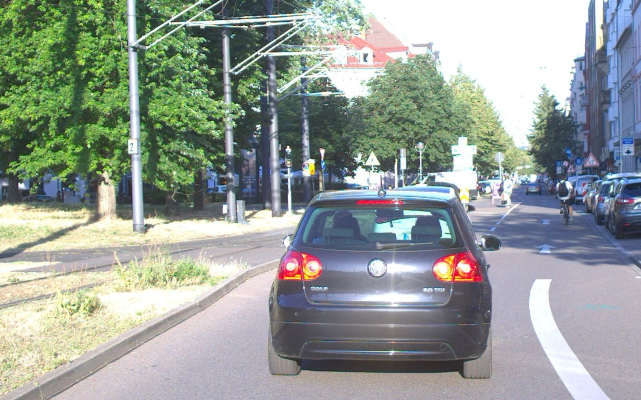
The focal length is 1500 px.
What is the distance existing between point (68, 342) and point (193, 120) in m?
29.8

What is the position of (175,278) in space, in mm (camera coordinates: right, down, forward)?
(-1982, 1065, 20537)

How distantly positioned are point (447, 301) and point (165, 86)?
34.3 metres

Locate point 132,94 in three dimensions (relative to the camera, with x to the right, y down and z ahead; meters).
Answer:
(-5.50, -3.08, 44.10)

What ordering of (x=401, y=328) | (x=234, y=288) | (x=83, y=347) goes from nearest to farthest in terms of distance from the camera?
1. (x=401, y=328)
2. (x=83, y=347)
3. (x=234, y=288)

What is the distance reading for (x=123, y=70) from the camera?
146ft

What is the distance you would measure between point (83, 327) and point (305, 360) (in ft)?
15.4

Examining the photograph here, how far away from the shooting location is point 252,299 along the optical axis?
19.0 meters

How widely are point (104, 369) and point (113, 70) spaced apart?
32.7 metres

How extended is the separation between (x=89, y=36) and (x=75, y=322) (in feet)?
96.0

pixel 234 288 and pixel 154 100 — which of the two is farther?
pixel 154 100

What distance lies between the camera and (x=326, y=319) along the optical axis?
420 inches

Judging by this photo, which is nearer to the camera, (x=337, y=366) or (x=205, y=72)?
(x=337, y=366)

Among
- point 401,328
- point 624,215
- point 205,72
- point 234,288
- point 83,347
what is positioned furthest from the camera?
point 205,72

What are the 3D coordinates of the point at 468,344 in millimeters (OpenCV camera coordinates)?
(1051, 1018, 10611)

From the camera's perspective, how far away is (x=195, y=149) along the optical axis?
44.9 meters

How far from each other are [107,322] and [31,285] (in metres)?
7.25

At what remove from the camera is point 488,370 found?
10.9 m

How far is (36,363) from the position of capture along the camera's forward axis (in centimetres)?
1200

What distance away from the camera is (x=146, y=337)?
13572 millimetres

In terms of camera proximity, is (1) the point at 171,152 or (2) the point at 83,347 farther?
(1) the point at 171,152

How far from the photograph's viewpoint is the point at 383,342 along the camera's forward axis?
10.4 meters

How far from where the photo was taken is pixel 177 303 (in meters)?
17.1
